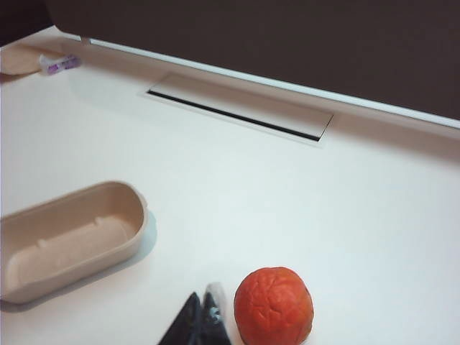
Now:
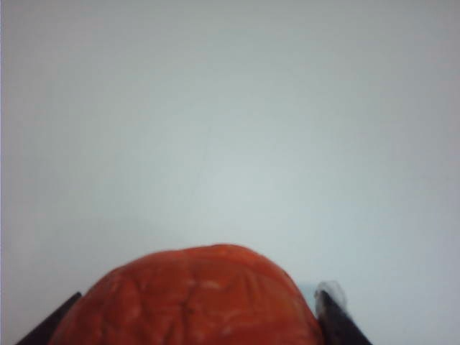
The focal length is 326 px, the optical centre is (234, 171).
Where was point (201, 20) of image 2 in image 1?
[251, 163]
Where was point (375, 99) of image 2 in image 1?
[336, 212]
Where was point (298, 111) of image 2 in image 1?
[301, 216]
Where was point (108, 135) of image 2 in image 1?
[215, 225]
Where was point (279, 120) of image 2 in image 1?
[292, 220]
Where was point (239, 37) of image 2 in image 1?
[271, 174]
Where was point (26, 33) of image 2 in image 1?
[162, 167]
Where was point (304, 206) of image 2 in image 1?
[303, 260]
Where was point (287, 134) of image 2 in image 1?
[296, 227]
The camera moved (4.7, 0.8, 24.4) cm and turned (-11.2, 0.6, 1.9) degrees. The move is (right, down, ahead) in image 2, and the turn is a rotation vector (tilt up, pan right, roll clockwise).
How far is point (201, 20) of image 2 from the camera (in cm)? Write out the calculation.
Same point in image 1: (251, 163)
Lens distortion: small
With the camera's turn undone = (251, 163) rotated by (11.2, -0.6, -1.9) degrees = (247, 98)
Parallax in y = 98 - 20 = 78 px
Pixels from centre = 98 - 171 = -73 px
Depth = (focal length · move down - pixels from centre · move ahead) / parallax = (326 · 0.8 - (-73) · 24.4) / 78 = (260.8 - (-1781.2)) / 78 = 2042 / 78 = 26.2 cm
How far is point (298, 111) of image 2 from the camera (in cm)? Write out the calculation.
Same point in image 1: (301, 216)
Lens distortion: small
With the camera's turn undone = (301, 216) rotated by (11.2, -0.6, -1.9) degrees = (297, 150)
Parallax in y = 150 - 111 = 39 px
Pixels from centre = 150 - 171 = -21 px
Depth = (focal length · move down - pixels from centre · move ahead) / parallax = (326 · 0.8 - (-21) · 24.4) / 39 = (260.8 - (-512.4)) / 39 = 773.2 / 39 = 19.8 cm
